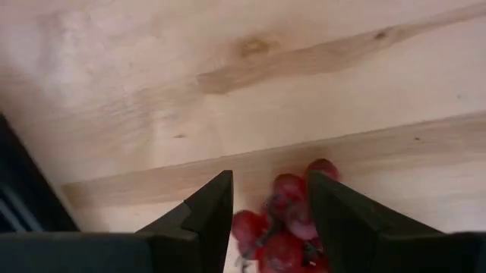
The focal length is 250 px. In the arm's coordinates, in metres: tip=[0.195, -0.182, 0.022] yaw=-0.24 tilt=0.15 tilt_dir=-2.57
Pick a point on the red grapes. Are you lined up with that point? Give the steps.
Red grapes: at (287, 227)
Going straight down, the gripper lands at: (269, 150)
Error right in the image ≈ 0.011 m
Error up in the image ≈ -0.027 m
Image right, in the arm's axes = (cos(yaw), sin(yaw)) = (cos(-0.24), sin(-0.24)) = (0.971, -0.238)
Image up, in the arm's axes = (-sin(yaw), cos(yaw)) = (0.238, 0.971)
Move = error right · image right + error up · image up = 0.011 · (0.971, -0.238) + (-0.027) · (0.238, 0.971) = (0.004, -0.029) m
Goal = tip + move = (0.195, -0.182) + (0.004, -0.029) = (0.199, -0.211) m
Length of the move = √(0.004² + (-0.029)²) = 0.029 m
Lined up (within 0.02 m)? 0.029 ≥ 0.02, so no
